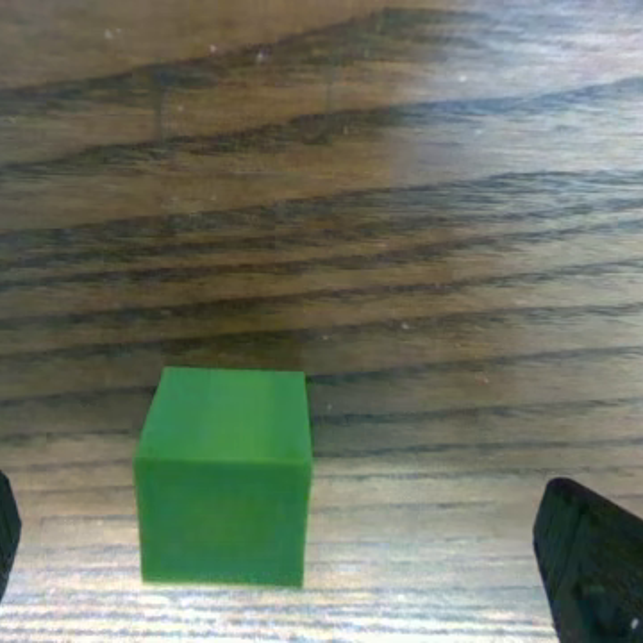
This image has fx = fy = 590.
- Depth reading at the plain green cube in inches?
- around 3.5 inches
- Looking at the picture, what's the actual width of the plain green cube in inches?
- around 1.0 inches
